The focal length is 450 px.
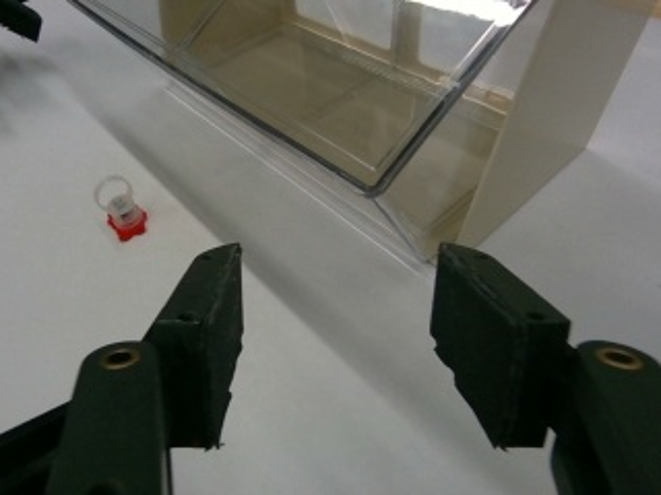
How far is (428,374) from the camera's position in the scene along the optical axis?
18.1 cm

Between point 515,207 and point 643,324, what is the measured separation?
73mm

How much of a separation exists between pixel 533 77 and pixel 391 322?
108mm

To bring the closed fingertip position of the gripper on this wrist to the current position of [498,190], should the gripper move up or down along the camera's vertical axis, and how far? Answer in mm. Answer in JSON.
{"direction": "up", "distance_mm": 31}

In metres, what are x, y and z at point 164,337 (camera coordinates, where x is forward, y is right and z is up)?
(0.069, -0.026, -0.014)

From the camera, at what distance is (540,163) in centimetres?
21.9

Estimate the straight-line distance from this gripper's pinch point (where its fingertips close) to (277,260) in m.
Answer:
0.112

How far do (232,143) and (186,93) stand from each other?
7.8cm

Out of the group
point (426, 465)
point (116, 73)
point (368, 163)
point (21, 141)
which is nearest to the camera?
point (368, 163)

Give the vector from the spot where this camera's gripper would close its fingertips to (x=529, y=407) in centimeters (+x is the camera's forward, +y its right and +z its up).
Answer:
(-3.8, 3.2, -2.0)

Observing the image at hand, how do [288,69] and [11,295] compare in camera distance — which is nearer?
[11,295]

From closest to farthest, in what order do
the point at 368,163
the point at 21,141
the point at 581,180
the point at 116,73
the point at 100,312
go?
1. the point at 368,163
2. the point at 100,312
3. the point at 581,180
4. the point at 21,141
5. the point at 116,73

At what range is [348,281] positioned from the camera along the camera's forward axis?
0.695ft

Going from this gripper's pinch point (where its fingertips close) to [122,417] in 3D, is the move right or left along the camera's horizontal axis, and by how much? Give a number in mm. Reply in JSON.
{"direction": "left", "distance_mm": 27}

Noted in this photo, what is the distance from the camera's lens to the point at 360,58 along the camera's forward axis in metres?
0.338

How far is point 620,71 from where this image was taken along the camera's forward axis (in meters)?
0.228

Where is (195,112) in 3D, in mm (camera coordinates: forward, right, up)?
(311, -96, 96)

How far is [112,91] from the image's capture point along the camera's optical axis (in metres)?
0.339

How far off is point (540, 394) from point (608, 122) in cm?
26.0

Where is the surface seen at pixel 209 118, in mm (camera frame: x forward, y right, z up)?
(305, -84, 89)

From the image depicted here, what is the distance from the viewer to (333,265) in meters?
0.218

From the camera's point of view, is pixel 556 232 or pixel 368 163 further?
pixel 556 232

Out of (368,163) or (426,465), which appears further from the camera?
(426,465)

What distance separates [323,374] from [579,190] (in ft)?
0.546

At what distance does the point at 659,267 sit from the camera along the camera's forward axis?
20.9 cm

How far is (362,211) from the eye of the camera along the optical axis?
0.772 feet

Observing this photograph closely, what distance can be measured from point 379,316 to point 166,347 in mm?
138
